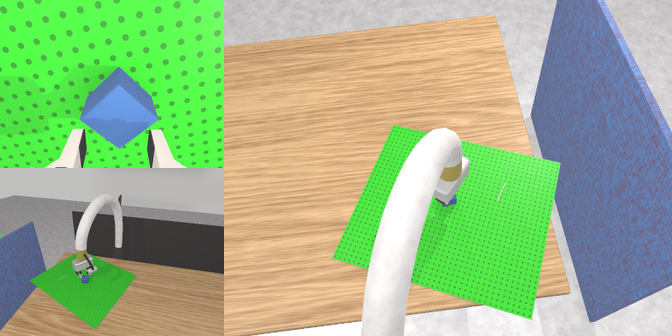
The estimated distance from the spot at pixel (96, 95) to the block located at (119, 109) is 0.9 inches.
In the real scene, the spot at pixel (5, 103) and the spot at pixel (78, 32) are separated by 3.9 inches, point to point.
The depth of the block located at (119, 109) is 4.8 inches.
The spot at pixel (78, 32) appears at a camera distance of 5.3 inches.
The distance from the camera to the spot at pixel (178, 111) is 6.4 inches.
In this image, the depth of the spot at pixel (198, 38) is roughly 5.2 inches.
